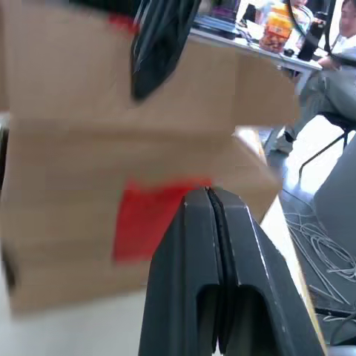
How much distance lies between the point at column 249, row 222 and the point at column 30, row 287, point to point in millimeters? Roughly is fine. 128 mm
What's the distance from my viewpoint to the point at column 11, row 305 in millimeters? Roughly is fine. 157 mm
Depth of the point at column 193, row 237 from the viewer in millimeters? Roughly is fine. 64 mm
